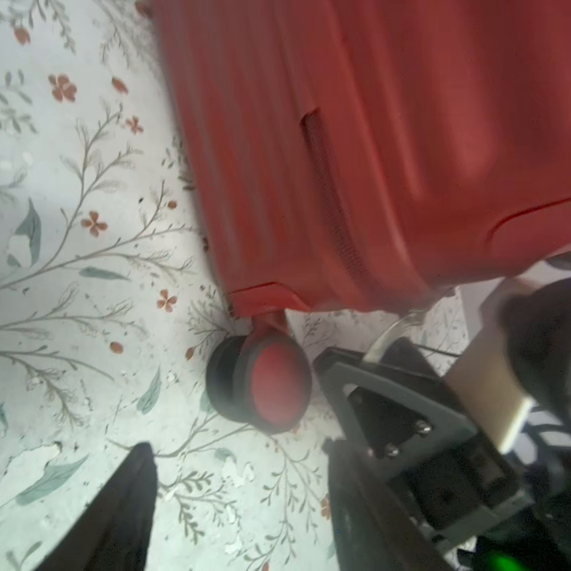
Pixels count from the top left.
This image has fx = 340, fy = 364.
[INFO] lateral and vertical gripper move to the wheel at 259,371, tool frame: Right 0.5 cm and down 5.9 cm
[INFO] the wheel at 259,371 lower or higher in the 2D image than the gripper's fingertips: Higher
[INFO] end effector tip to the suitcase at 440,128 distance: 12.4 cm
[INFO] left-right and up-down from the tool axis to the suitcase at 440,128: Right 6.9 cm and up 7.5 cm
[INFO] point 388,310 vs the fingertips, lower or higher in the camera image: Higher
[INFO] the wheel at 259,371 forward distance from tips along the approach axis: 9.6 cm
